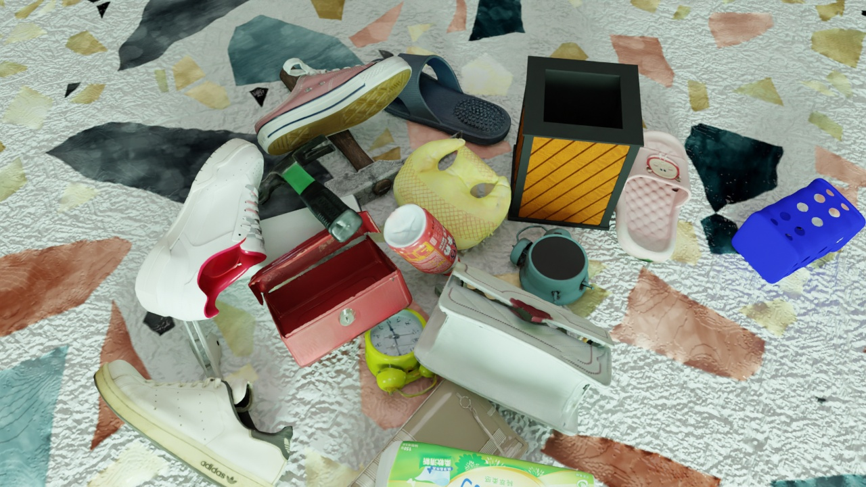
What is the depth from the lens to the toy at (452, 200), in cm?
83.5
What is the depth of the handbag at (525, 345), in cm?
68.9
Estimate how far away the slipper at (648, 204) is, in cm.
85.3
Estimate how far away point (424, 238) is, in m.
0.732
